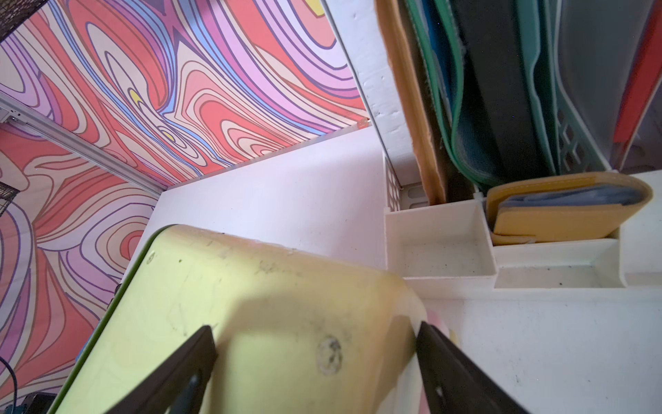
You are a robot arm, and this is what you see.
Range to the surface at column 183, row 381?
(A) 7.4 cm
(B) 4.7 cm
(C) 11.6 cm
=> A
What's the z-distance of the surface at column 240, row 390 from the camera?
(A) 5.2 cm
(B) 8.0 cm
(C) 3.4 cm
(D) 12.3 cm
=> B
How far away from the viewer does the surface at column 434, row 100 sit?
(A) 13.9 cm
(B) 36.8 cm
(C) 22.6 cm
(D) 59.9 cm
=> A
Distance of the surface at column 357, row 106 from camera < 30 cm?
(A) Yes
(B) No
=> B
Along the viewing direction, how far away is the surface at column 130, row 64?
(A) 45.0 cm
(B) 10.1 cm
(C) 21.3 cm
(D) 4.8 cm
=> A
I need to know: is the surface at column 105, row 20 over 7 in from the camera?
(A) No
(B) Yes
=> B
